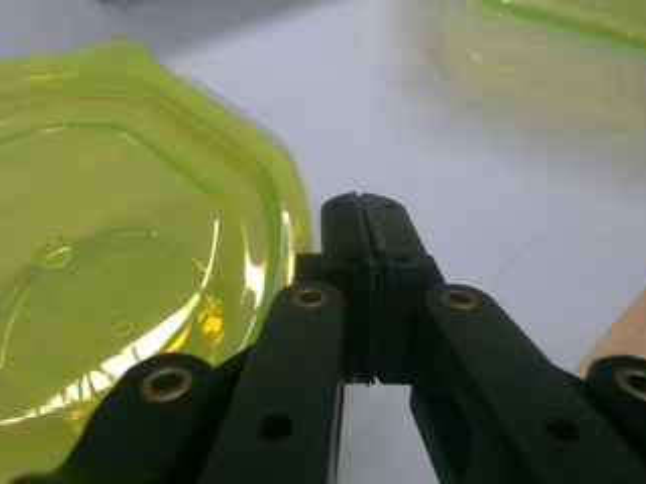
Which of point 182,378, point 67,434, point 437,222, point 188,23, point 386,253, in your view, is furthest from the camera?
point 188,23

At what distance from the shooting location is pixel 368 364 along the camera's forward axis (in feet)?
0.289

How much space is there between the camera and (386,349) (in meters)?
0.087

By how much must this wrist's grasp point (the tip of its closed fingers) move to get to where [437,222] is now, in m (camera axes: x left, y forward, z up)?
(-0.036, 0.071, 0.010)

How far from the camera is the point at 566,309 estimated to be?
0.575ft

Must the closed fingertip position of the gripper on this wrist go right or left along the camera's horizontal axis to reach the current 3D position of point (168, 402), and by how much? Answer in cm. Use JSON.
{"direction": "left", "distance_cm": 3.2}

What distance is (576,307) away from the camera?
0.177 m

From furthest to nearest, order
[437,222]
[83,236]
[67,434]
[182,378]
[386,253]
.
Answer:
[437,222] > [83,236] > [67,434] > [386,253] > [182,378]

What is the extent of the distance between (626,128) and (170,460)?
27.4 centimetres

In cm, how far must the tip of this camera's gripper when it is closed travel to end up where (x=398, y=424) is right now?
6.8

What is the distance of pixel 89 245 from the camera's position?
0.152 meters

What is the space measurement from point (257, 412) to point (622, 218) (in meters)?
0.214

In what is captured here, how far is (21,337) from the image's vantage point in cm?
12.8

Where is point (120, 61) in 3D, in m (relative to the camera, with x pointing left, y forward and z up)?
(0.088, 0.190, 0.078)

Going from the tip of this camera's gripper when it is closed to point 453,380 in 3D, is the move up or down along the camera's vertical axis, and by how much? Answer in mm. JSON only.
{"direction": "down", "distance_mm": 19}

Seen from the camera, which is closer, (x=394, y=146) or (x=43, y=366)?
(x=43, y=366)

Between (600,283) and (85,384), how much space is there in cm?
19.7

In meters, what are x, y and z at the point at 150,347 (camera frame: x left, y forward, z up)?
(0.053, 0.135, -0.033)

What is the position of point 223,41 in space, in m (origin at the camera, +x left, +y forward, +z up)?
(0.047, 0.207, 0.095)

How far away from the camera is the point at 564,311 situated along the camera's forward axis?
6.87 inches

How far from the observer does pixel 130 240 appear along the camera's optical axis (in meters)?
0.156

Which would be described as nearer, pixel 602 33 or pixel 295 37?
pixel 602 33

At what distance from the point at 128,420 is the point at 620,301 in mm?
197

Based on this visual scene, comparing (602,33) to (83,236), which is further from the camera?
(602,33)

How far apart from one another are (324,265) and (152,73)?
0.485 ft

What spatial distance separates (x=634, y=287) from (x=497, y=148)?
0.281 ft

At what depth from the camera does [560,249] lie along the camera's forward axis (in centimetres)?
18.8
